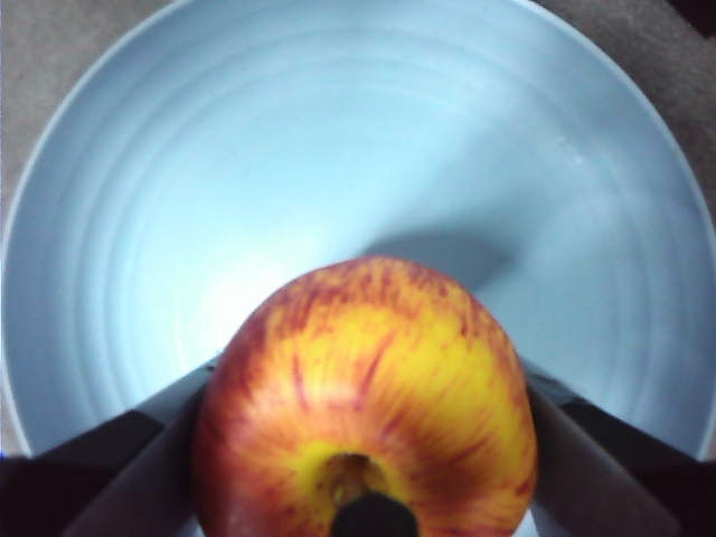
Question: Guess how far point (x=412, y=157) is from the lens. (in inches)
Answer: 6.1 inches.

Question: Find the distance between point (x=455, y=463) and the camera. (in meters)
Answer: 0.082 meters.

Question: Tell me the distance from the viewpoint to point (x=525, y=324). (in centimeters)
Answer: 15.4 centimeters.

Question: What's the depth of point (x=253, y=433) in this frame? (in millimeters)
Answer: 84 millimeters.

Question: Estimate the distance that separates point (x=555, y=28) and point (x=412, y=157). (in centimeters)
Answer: 5.0 centimeters.

